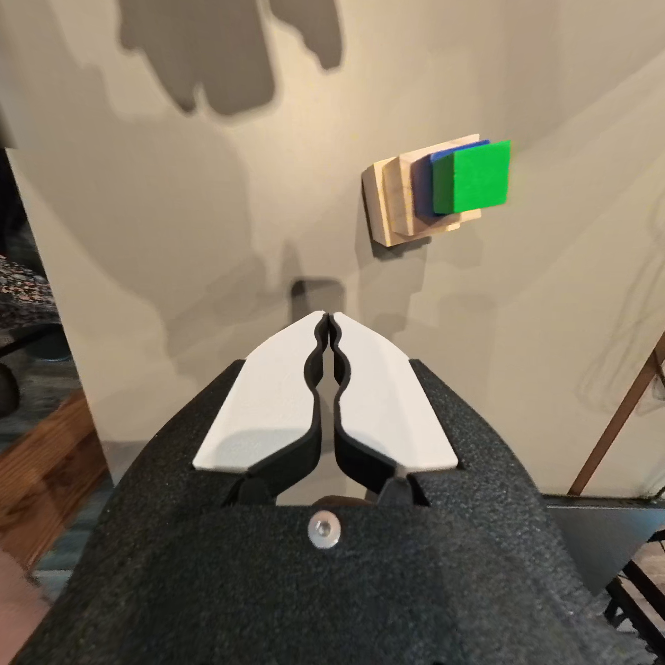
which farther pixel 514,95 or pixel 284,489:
Pixel 514,95
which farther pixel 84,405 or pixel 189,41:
Pixel 84,405
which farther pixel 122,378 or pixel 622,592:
Pixel 622,592
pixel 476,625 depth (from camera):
4.0 cm
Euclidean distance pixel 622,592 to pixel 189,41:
288.0 cm
